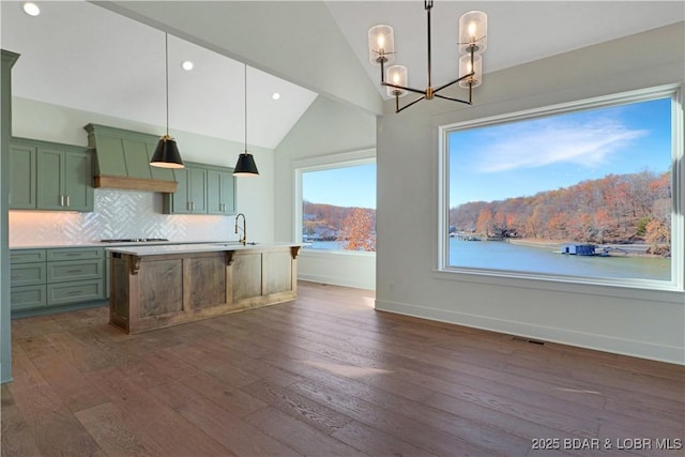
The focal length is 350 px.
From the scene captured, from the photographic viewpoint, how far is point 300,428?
2.05m

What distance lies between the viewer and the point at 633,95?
10.5ft

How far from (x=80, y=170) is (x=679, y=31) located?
711 centimetres

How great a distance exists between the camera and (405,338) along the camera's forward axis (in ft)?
12.0

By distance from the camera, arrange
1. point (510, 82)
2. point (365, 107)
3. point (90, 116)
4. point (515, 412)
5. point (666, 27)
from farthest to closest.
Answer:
1. point (90, 116)
2. point (365, 107)
3. point (510, 82)
4. point (666, 27)
5. point (515, 412)

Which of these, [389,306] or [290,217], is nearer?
[389,306]

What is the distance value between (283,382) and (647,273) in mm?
3399

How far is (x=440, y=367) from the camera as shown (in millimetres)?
2914

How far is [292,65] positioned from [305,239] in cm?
453

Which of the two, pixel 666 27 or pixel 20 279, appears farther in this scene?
pixel 20 279

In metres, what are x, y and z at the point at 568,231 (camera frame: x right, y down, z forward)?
(2.37, 0.03, 3.65)

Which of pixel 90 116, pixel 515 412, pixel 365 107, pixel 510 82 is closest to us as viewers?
pixel 515 412

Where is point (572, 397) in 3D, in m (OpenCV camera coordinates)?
(1.60, 1.18, 2.42)

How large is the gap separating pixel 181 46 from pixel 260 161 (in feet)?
10.2

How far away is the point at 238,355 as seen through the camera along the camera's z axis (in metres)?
3.17

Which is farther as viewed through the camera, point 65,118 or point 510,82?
point 65,118

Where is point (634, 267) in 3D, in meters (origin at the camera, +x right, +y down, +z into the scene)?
(2.75, 0.36, 3.29)

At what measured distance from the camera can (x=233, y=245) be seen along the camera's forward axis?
5.18 metres

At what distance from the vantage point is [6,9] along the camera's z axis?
12.6 feet

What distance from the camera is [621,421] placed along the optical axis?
2145 millimetres

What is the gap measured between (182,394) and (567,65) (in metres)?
4.48

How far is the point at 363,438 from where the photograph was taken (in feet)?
6.45

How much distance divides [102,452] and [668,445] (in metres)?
3.06
